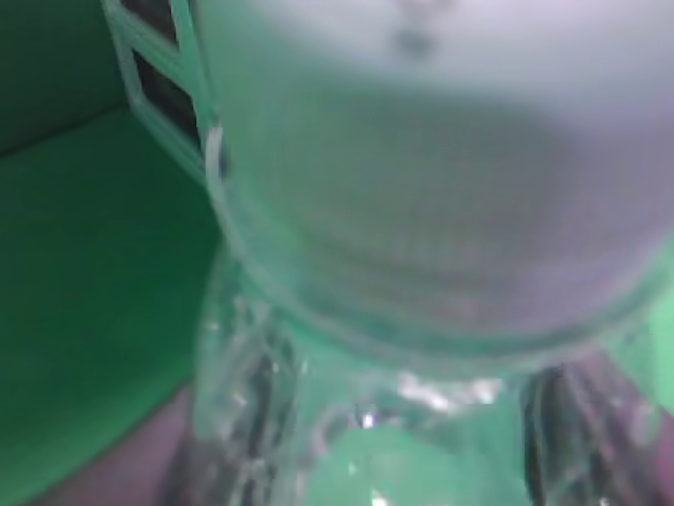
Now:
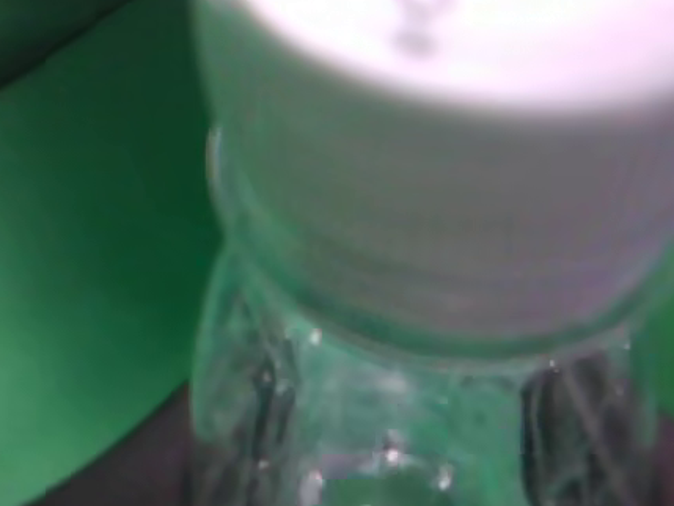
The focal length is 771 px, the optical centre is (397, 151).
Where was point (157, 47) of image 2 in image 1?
[46, 191]
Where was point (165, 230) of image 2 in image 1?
[15, 358]
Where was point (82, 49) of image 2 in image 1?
out of view
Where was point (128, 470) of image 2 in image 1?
on the gripper
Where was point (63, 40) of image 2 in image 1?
out of view
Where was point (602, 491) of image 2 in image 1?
on the gripper
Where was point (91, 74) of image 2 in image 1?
out of view
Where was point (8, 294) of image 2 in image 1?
out of view
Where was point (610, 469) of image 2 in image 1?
on the gripper
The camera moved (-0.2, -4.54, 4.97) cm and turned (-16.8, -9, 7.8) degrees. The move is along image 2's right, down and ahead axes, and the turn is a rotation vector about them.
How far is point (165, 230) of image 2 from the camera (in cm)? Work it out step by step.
Match in image 1: (15, 358)
Lens distortion: small
Without the rotation = (15, 358) rotated by (16.8, 9, -7.8) degrees = (181, 159)
Shift in y = 159 - 230 = -71 px
Pixels from centre = 159 - 151 = 8 px
Depth = (focal length * move down - pixels from centre * move ahead) / shift = (771 * (-4.54) - 8 * 4.97) / (-71) = (-3500.34 - 39.76) / (-71) = -3540.1 / (-71) = 49.9 cm
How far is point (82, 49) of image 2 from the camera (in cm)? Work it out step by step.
Match in image 1: out of view, so can't triangulate
Estimated depth: about 63.3 cm
